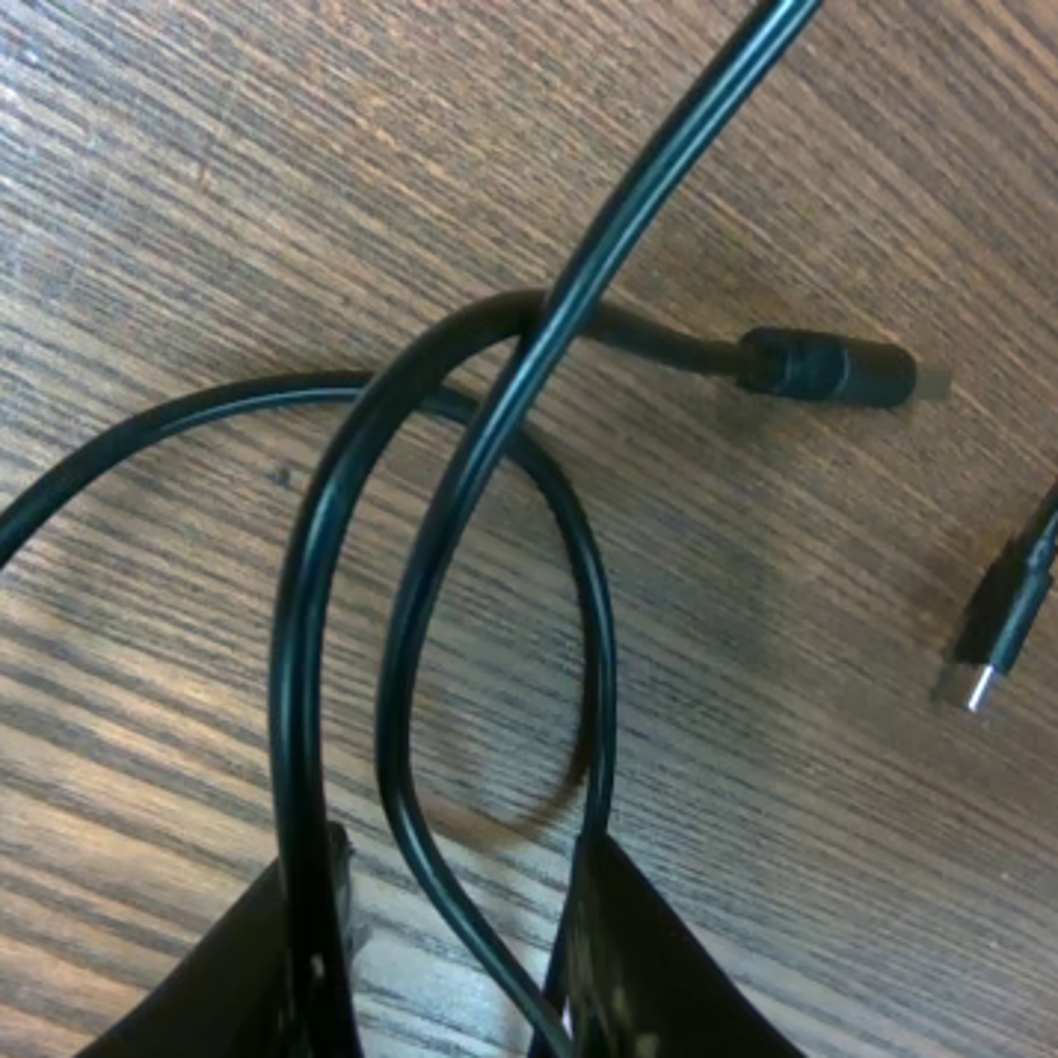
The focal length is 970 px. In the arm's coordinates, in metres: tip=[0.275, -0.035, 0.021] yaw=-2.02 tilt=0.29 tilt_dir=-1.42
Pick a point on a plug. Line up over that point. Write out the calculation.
Plug: pixel (819, 368)
Where the gripper would land: (409, 744)
Gap right in the picture ~ 0.056 m
Gap up in the picture ~ 0.046 m
Picture right, in the arm's axes = (cos(yaw), sin(yaw)) = (cos(-2.02), sin(-2.02)) = (-0.434, -0.901)
Picture up, in the arm's axes = (-sin(yaw), cos(yaw)) = (0.901, -0.434)
Move = gap right * picture right + gap up * picture up = 0.056 * (-0.434, -0.901) + 0.046 * (0.901, -0.434) = (0.017, -0.070) m
Goal = tip + move = (0.275, -0.035) + (0.017, -0.070) = (0.292, -0.105) m
Length of the move = sqrt(0.017**2 + (-0.070)**2) = 0.072 m
Lined up before moving (within 0.02 m)? 0.072 >= 0.02, so no
